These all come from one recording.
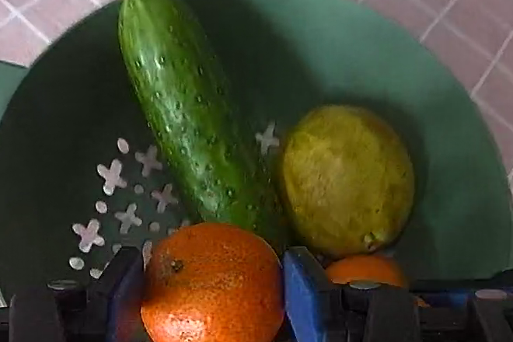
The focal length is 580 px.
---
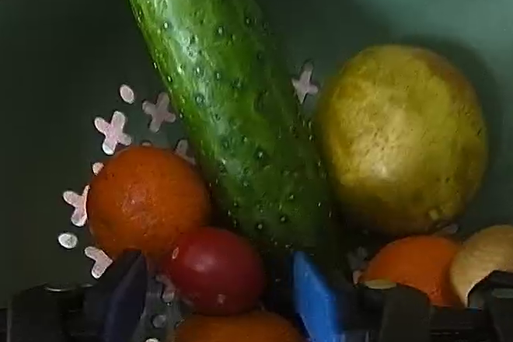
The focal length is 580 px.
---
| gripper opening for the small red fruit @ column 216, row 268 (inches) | 1.2 |
